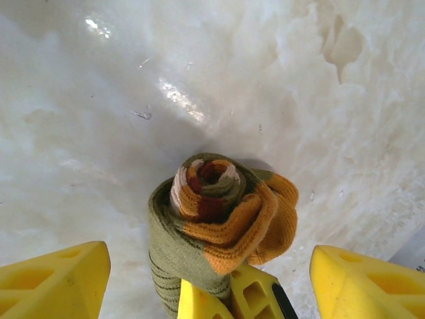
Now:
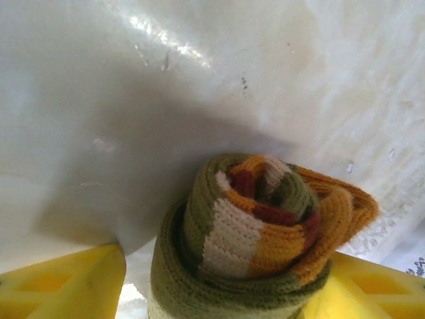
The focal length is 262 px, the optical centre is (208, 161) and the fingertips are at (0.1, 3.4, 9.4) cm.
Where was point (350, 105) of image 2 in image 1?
[312, 151]
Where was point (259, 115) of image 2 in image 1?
[264, 145]
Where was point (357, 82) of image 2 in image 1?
[316, 139]
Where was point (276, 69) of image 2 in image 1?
[275, 123]
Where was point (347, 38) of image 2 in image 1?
[311, 115]
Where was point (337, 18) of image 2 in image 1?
[306, 105]
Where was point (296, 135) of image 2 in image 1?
[281, 162]
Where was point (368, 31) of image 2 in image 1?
[322, 113]
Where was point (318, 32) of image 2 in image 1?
[297, 110]
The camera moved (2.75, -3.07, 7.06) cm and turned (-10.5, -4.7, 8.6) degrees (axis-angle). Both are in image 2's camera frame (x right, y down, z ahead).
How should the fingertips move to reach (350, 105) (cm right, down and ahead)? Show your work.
In image 1: (312, 151)
Lens distortion: small
With the camera's turn undone = (312, 151) rotated by (10.5, 4.7, -8.6) degrees = (335, 82)
Parallax in y = 82 - 105 = -23 px
Pixels from centre = 82 - 161 = -79 px
Depth = (focal length * move down - pixels from centre * move ahead) / parallax = (262 * (-3.07) - (-79) * 7.06) / (-23) = (-804.34 - (-557.74)) / (-23) = -246.6 / (-23) = 10.7 cm
Right of the camera = (x - centre x) * depth / focal length = (350 - 208) * 10.7 / 262 = 5.8 cm
Down from the camera = (y - centre y) * depth / focal length = (105 - 161) * 10.7 / 262 = -2.3 cm
Offset = (right, down, depth) - fingertips = (5.8, -2.3, 10.7) - (0.1, 3.4, 9.4) = (5.7, -5.7, 1.3) cm
If I closed now, would that point be between the fingertips? no
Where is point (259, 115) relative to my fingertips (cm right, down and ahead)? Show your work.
In image 1: (264, 145)
Lens distortion: small
With the camera's turn undone = (264, 145) rotated by (10.5, 4.7, -8.6) degrees = (282, 85)
Parallax in y = 85 - 115 = -30 px
Pixels from centre = 85 - 161 = -76 px
Depth = (focal length * move down - pixels from centre * move ahead) / parallax = (262 * (-3.07) - (-76) * 7.06) / (-30) = (-804.34 - (-536.56)) / (-30) = -267.78 / (-30) = 8.9 cm
Right of the camera = (x - centre x) * depth / focal length = (259 - 208) * 8.9 / 262 = 1.7 cm
Down from the camera = (y - centre y) * depth / focal length = (115 - 161) * 8.9 / 262 = -1.6 cm
Offset = (right, down, depth) - fingertips = (1.7, -1.6, 8.9) - (0.1, 3.4, 9.4) = (1.6, -5.0, -0.5) cm
If I closed now, would that point be between the fingertips? no
